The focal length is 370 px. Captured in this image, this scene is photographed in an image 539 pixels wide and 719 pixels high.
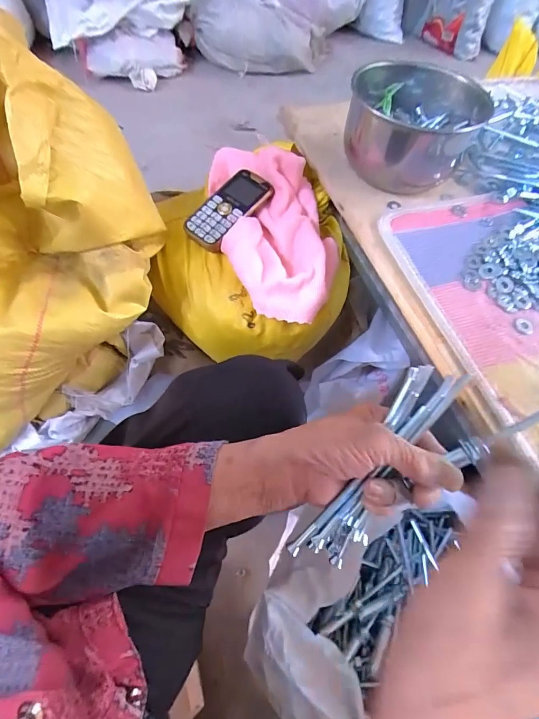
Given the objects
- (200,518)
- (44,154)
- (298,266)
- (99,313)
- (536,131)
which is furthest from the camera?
(536,131)

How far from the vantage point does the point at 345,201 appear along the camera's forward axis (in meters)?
0.472

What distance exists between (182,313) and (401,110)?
0.433 m

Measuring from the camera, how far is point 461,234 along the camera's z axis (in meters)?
0.440

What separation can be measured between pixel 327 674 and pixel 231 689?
0.382m

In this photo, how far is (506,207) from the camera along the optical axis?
47.7cm

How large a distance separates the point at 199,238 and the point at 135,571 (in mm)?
372

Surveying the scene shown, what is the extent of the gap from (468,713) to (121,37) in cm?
196.1

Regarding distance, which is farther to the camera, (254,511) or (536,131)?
(536,131)

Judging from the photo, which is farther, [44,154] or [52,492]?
[44,154]

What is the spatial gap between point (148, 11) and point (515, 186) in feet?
4.498

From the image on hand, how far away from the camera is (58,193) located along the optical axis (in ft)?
1.158

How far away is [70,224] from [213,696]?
0.748 meters

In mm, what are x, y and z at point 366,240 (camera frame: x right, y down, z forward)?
(115, -141, 437)

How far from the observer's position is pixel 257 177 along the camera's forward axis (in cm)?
49.4

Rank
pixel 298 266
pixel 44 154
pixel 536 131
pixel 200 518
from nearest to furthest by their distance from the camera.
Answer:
pixel 200 518 → pixel 44 154 → pixel 298 266 → pixel 536 131

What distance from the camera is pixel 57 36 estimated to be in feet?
4.287

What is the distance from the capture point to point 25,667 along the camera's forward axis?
200 mm

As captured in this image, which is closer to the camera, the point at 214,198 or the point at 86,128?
the point at 86,128

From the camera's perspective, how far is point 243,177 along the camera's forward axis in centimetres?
49.6

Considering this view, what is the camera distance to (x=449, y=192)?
49.3 centimetres

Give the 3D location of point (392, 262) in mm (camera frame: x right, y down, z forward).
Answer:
(139, -109, 414)

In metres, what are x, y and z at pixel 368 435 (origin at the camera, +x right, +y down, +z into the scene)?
(0.069, 0.053, 0.259)
